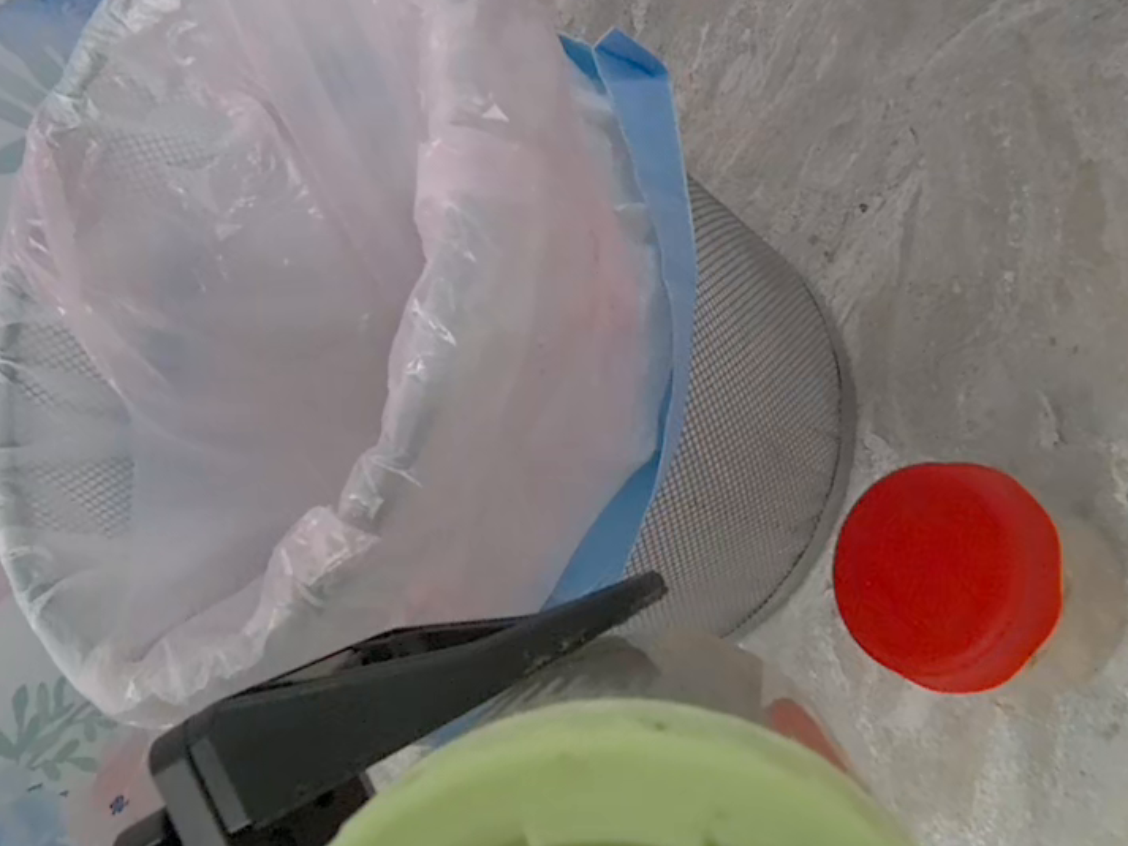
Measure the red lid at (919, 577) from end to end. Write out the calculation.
Actual span ≈ 7.2 cm
Edges: (836, 577), (1062, 577)
Apparent span = 1062 - 836 = 226 px
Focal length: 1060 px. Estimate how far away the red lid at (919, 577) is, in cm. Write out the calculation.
Depth = focal length · actual span / apparent span = 1060 · 7.2 / 226 = 33.8 cm
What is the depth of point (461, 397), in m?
0.271
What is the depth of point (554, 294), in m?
0.287
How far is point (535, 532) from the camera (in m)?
0.318
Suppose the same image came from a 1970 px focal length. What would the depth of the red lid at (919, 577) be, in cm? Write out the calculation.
Depth = focal length · actual span / apparent span = 1970 · 7.2 / 226 = 62.8 cm
